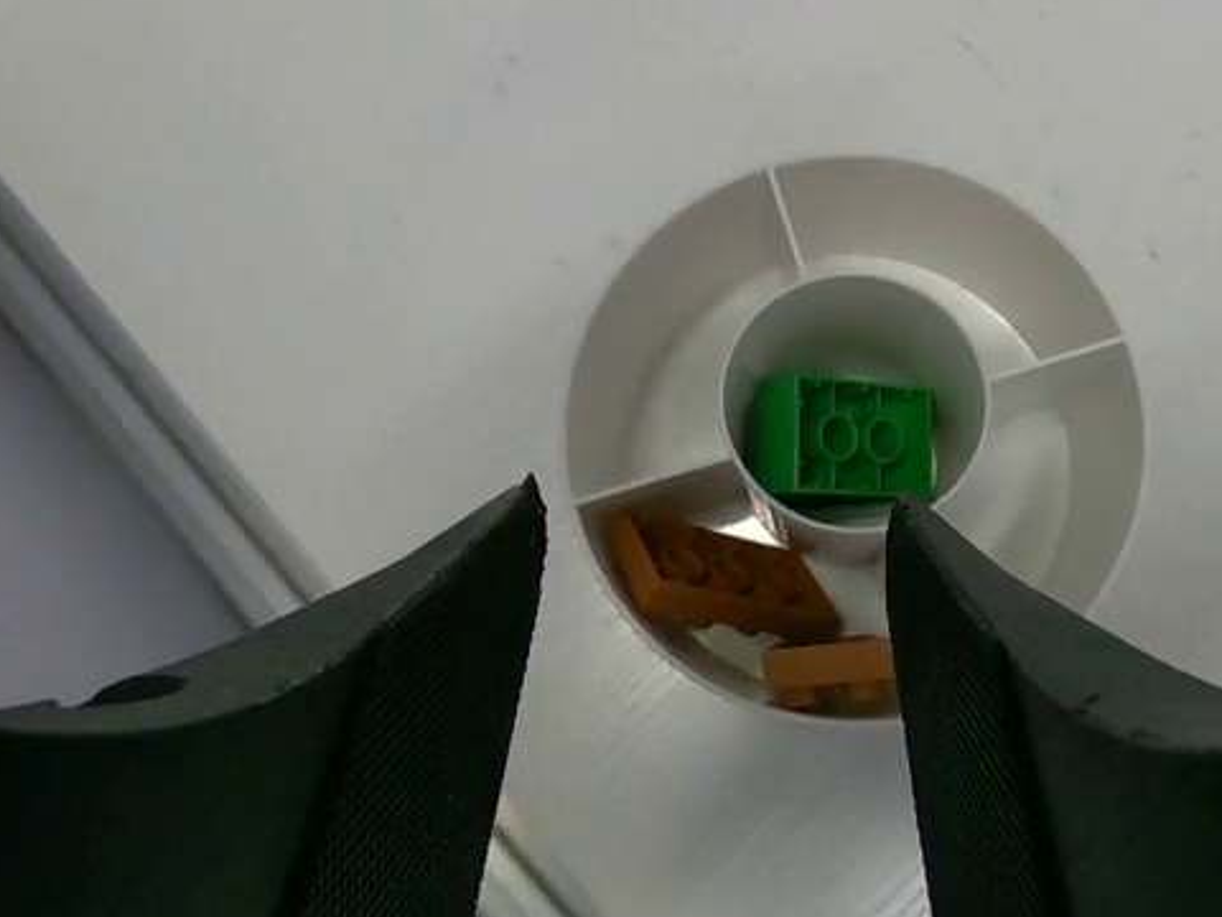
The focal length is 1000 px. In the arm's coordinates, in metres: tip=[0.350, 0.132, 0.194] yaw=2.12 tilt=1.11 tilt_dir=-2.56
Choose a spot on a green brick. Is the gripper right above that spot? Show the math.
Green brick: at (843, 431)
Where the gripper would land: (763, 564)
Gap right in the picture ≈ 0.022 m
Gap up in the picture ≈ 0.036 m
Picture right, in the arm's axes = (cos(yaw), sin(yaw)) = (cos(2.12), sin(2.12)) = (-0.522, 0.853)
Picture up, in the arm's axes = (-sin(yaw), cos(yaw)) = (-0.853, -0.522)
Move = gap right × picture right + gap up × picture up = 0.022 × (-0.522, 0.853) + 0.036 × (-0.853, -0.522) = (-0.042, 0.000) m
New position = tip + move = (0.350, 0.132) + (-0.042, 0.000) = (0.308, 0.132) m
Distance to move = √((-0.042)² + 0.000²) = 0.042 m
Lined up (within 0.02 m)? 0.042 ≥ 0.02, so no
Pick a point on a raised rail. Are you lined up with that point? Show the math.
Raised rail: at (95, 375)
Where the gripper would land: (763, 564)
Gap right in the picture ≈ -0.267 m
Gap up in the picture ≈ 0.074 m
Picture right, in the arm's axes = (cos(yaw), sin(yaw)) = (cos(2.12), sin(2.12)) = (-0.522, 0.853)
Picture up, in the arm's axes = (-sin(yaw), cos(yaw)) = (-0.853, -0.522)
Move = gap right × picture right + gap up × picture up = -0.267 × (-0.522, 0.853) + 0.074 × (-0.853, -0.522) = (0.076, -0.266) m
New position = tip + move = (0.350, 0.132) + (0.076, -0.266) = (0.426, -0.134) m
Distance to move = √(0.076² + (-0.266)²) = 0.277 m
Lined up (within 0.02 m)? 0.277 ≥ 0.02, so no
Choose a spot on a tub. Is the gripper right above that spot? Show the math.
Tub: at (714, 533)
Where the gripper would land: (763, 564)
Gap right in the picture ≈ -0.013 m
Gap up in the picture ≈ 0.008 m
Picture right, in the arm's axes = (cos(yaw), sin(yaw)) = (cos(2.12), sin(2.12)) = (-0.522, 0.853)
Picture up, in the arm's axes = (-sin(yaw), cos(yaw)) = (-0.853, -0.522)
Move = gap right × picture right + gap up × picture up = -0.013 × (-0.522, 0.853) + 0.008 × (-0.853, -0.522) = (0.000, -0.015) m
New position = tip + move = (0.350, 0.132) + (0.000, -0.015) = (0.350, 0.117) m
Distance to move = √(0.000² + (-0.015)²) = 0.015 m
Lined up (within 0.02 m)? 0.015 < 0.02, so yes
